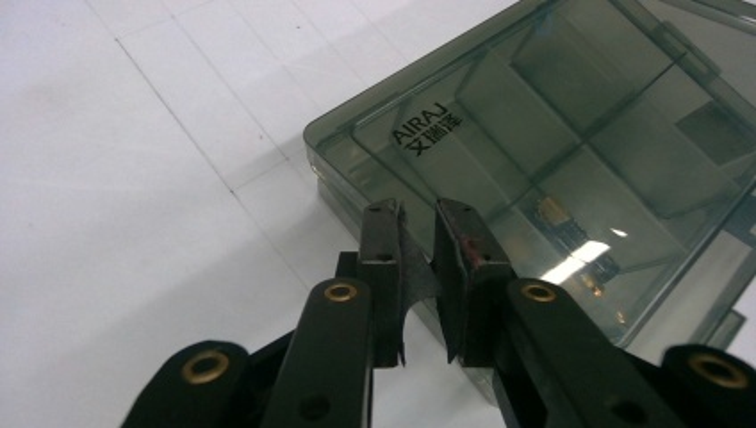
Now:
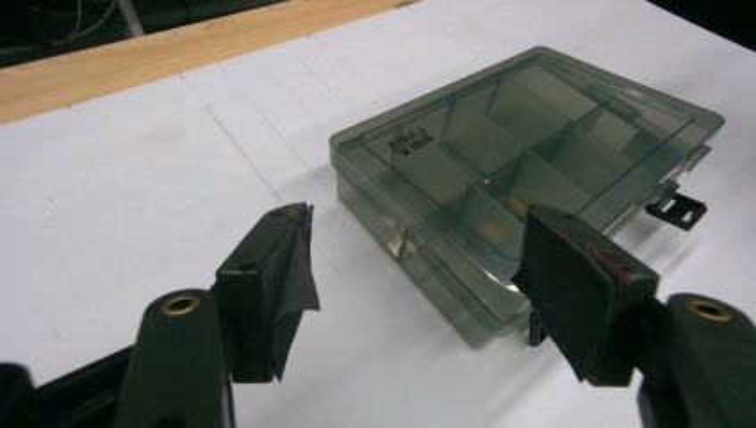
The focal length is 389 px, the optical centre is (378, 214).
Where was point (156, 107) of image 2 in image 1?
[33, 39]
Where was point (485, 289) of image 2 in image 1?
hidden
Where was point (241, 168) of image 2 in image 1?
[179, 148]
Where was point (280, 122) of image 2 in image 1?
[230, 67]
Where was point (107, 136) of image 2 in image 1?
out of view
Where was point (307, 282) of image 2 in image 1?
on the gripper
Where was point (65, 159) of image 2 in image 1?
out of view
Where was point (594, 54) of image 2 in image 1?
out of view
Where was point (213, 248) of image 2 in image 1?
[150, 281]
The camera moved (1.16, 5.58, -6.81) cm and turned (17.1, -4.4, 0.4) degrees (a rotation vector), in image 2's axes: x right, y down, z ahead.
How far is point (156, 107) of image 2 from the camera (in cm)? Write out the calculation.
Match in image 1: (33, 39)
Lens distortion: small
Corrected for the turn = (33, 39) rotated by (-17.1, 4.4, -0.4) degrees = (106, 173)
Shift in y = 173 - 107 = 66 px
Pixels from centre = 173 - 214 = -41 px
Depth = (focal length * move down - pixels from centre * move ahead) / shift = (389 * 5.58 - (-41) * (-6.81)) / 66 = (2170.62 - 279.21) / 66 = 1891.41 / 66 = 28.7 cm
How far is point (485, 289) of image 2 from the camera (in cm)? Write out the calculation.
Match in image 1: hidden, so can't triangulate
Estimated depth ≈ 16.8 cm
